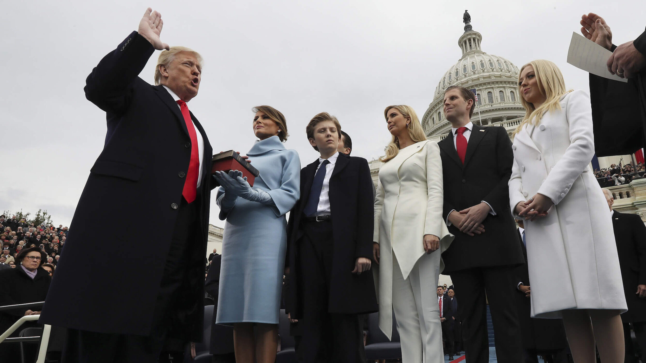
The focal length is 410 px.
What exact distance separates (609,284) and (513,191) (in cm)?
68

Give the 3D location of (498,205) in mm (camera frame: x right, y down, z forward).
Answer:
(1071, 147, 2475)

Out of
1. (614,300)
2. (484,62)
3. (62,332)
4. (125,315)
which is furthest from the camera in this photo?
(484,62)

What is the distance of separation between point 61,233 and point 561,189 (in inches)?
834

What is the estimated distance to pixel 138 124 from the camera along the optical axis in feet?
5.63

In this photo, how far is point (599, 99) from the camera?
1.63m

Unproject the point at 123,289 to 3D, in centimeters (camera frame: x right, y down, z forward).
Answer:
(-72, 39, 148)

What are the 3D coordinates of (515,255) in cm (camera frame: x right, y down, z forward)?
(111, 43, 234)

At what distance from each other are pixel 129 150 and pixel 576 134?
7.46ft

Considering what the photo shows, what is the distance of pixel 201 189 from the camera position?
2.01 m

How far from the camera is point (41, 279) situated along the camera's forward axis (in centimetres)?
546

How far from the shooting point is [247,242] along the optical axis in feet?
8.27

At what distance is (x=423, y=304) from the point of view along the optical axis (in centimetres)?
245

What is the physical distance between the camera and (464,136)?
2.94 meters

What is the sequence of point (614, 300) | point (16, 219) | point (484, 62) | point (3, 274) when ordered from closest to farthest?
point (614, 300)
point (3, 274)
point (16, 219)
point (484, 62)

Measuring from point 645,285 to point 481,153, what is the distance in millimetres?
2432

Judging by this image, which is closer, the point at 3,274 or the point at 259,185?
the point at 259,185

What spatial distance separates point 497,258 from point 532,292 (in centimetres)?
24

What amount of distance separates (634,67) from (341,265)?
5.60 feet

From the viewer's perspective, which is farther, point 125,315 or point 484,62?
point 484,62

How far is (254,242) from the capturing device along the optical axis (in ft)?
8.23

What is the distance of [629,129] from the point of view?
152 centimetres

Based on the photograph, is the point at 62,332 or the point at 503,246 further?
the point at 62,332
